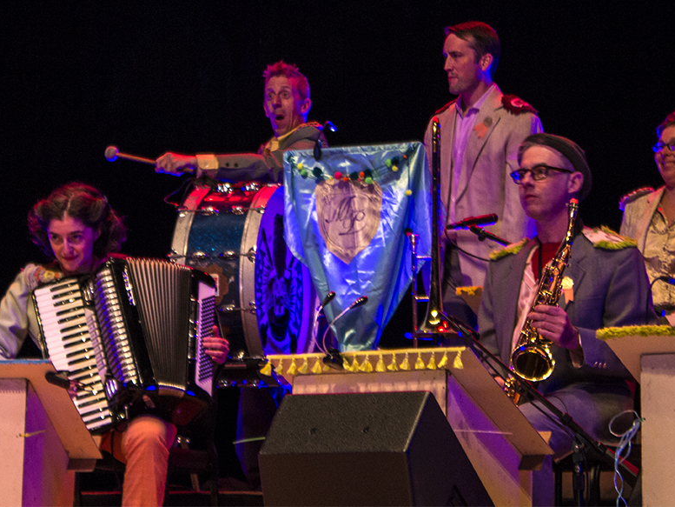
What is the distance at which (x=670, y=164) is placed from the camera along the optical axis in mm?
7595

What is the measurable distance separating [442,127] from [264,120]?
272cm

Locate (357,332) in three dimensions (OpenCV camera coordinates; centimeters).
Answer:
(9, 36, 759)

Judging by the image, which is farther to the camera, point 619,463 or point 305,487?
point 619,463

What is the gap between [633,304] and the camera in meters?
5.62

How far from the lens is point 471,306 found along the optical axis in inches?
275

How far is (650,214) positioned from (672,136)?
0.39 meters

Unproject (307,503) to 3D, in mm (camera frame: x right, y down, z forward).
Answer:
(-62, 510, 3412)

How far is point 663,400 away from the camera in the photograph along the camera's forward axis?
412 centimetres

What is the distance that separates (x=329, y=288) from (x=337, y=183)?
0.49m

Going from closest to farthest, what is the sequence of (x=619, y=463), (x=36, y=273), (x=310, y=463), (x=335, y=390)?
(x=310, y=463), (x=619, y=463), (x=335, y=390), (x=36, y=273)

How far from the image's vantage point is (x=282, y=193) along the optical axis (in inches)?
344

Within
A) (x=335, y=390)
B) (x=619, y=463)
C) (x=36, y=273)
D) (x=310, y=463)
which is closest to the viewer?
(x=310, y=463)

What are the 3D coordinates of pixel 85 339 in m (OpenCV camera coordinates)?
(-0.88, 0.30, 5.81)

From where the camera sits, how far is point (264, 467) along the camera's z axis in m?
3.45

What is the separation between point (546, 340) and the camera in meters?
5.39

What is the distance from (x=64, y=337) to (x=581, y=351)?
5.88 ft

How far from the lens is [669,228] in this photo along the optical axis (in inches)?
298

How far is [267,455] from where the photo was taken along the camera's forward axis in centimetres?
344

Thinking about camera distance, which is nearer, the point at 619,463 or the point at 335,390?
the point at 619,463

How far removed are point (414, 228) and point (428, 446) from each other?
4.28 m

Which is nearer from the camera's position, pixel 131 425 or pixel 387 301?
pixel 131 425

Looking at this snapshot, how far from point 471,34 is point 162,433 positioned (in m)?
3.10
